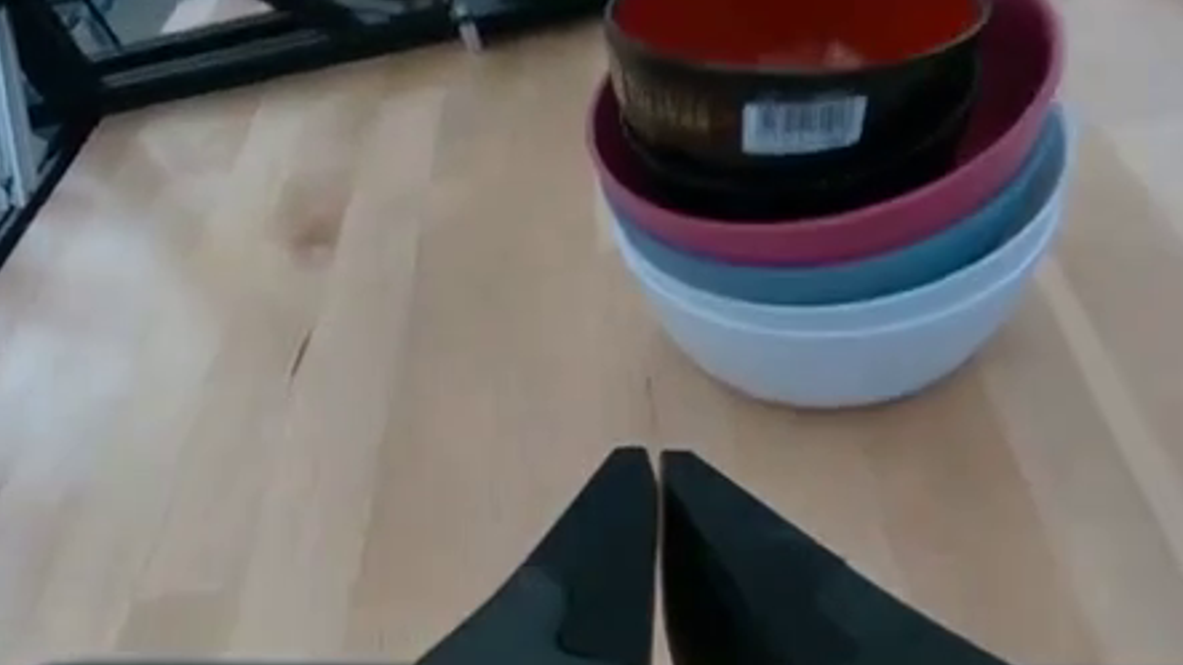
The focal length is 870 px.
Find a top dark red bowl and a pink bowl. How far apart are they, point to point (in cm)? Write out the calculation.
Top dark red bowl: pixel (735, 78), depth ≈ 23.0 cm
Pink bowl: pixel (877, 228), depth ≈ 24.1 cm
Difference in the image plane ≈ 5.7 cm
Depth difference = 24.1 - 23.0 = 1.1 cm
Straight-line distance = √(difference in the image plane² + depth difference²) = √(5.7² + 1.1²) = 5.8 cm
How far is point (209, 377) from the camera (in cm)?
42.0
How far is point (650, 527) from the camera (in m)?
0.086
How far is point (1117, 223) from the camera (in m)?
0.359
